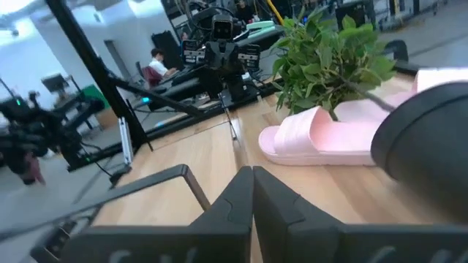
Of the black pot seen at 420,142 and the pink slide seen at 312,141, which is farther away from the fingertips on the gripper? the pink slide
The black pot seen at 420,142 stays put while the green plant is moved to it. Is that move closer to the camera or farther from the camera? closer
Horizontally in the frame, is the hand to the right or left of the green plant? left
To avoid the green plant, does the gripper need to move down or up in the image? down
